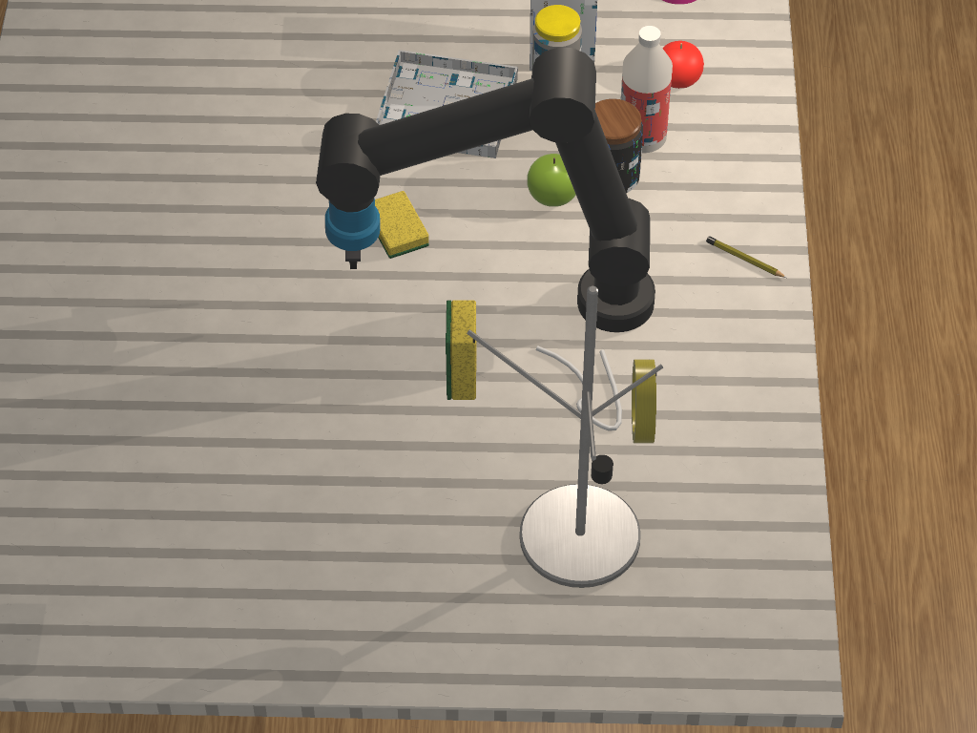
[INFO] lens-to-pencil at pixel x=744, y=257 distance: 3.4 m
[INFO] viewer distance to the spot at pixel x=429, y=97: 3.6 m
[INFO] viewer distance to the spot at pixel x=526, y=73: 3.6 m
[INFO] the cap at pixel x=602, y=470 camera range: 2.7 m
[INFO] deeper object, the sponge at pixel x=461, y=349 vs the spot at pixel x=799, y=52: The spot at pixel x=799, y=52
[INFO] the spot at pixel x=549, y=510 depth from viewpoint: 3.1 m
